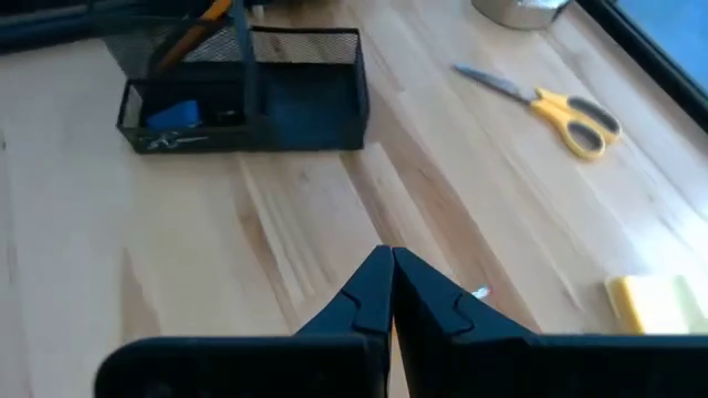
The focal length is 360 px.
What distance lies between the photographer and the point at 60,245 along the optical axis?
0.903 feet

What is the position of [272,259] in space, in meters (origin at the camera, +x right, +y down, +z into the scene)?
(-0.072, 0.048, 0.291)

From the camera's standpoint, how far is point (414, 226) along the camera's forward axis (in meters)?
0.318

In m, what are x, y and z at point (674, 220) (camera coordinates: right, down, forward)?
(0.312, 0.021, 0.355)

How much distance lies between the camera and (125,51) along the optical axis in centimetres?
27.7

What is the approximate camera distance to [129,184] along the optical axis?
0.994ft

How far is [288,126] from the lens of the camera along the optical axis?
13.48 inches

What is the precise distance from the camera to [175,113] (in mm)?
308

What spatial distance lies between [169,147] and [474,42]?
1.161ft

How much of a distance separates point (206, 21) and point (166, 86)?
8.4cm

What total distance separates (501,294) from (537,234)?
7.0cm

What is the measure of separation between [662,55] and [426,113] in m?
0.317

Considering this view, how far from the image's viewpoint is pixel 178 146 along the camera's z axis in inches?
12.28

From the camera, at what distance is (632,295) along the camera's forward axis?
0.978ft

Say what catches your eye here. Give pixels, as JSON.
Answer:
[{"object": "black mesh organizer", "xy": [243, 90]}]

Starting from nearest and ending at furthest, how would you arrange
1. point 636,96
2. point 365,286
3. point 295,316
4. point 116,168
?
point 365,286, point 295,316, point 116,168, point 636,96

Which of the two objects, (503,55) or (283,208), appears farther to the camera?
(503,55)

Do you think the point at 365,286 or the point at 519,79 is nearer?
the point at 365,286
